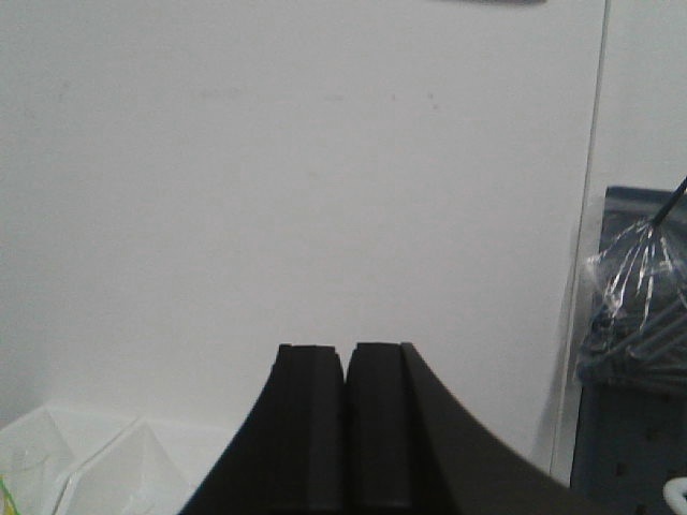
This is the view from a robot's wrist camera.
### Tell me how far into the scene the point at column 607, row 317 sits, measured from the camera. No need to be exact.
~73 cm.

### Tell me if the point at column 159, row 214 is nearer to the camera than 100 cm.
Yes.

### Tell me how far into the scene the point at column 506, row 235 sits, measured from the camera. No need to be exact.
~81 cm.

